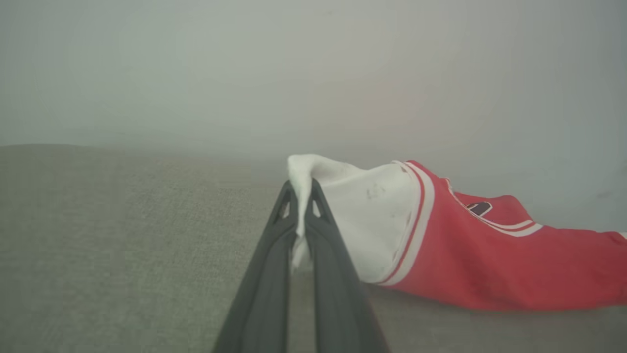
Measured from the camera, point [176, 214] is 23.0 cm away.
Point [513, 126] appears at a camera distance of 42.4 cm.
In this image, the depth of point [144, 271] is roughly 17.7 cm.
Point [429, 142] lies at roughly 44.3 cm from the camera.
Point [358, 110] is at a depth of 41.1 cm.
